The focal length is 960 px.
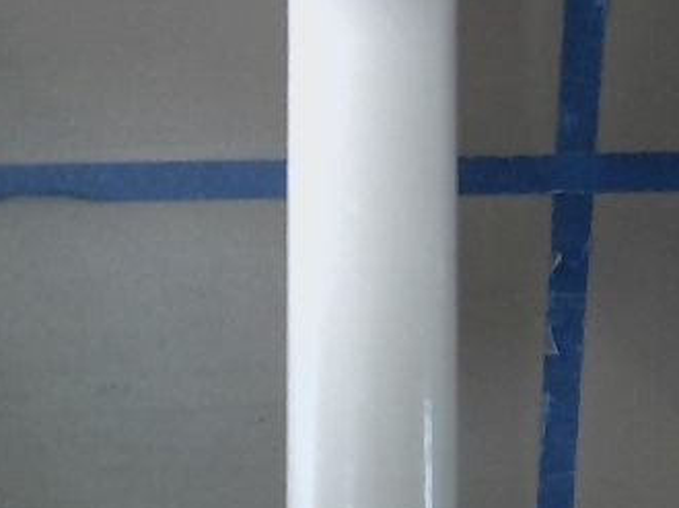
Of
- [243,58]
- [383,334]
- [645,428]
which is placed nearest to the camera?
[383,334]

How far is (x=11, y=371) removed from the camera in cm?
24.7

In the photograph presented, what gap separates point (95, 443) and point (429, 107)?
0.528ft

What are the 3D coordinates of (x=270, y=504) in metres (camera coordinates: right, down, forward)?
(-0.019, 0.068, 0.256)

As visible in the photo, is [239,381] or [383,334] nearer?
[383,334]

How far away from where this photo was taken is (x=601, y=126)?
0.781 ft

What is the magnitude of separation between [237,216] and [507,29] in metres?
0.079

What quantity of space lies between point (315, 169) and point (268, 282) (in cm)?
11.5

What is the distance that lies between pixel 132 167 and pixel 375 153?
0.404ft

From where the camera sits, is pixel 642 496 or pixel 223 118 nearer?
pixel 223 118

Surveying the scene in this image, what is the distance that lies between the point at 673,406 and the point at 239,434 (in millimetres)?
114

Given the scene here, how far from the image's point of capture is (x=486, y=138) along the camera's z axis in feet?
0.781

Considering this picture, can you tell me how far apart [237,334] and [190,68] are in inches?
2.66

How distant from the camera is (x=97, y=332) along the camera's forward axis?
245 mm

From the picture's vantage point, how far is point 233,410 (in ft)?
0.821

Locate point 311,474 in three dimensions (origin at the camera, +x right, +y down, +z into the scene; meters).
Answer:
(-0.004, 0.030, 0.128)

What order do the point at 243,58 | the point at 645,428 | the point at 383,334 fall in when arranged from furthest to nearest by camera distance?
the point at 645,428, the point at 243,58, the point at 383,334

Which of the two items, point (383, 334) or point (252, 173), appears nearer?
point (383, 334)

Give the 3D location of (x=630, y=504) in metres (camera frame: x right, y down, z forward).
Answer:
(0.078, 0.068, 0.257)

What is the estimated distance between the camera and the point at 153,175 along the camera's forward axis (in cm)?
23.7

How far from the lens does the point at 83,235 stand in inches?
9.45

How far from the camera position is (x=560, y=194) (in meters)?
0.241

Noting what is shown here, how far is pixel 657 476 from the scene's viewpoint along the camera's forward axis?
256 mm
